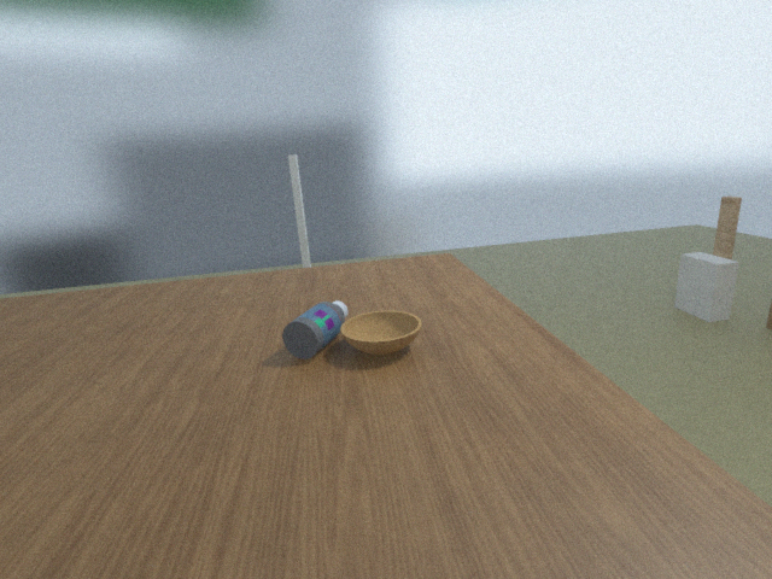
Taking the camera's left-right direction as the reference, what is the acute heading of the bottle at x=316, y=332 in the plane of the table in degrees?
69 degrees

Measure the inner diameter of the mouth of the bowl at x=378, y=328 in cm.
9.8 cm

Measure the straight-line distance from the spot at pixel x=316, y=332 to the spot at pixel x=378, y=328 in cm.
10.0 cm

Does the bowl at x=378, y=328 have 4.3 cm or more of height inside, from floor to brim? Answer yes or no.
No

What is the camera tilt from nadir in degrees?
73 degrees

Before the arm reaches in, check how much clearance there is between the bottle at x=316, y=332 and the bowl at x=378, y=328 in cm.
1.1 cm

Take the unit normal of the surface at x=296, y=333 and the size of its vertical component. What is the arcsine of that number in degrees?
0 degrees

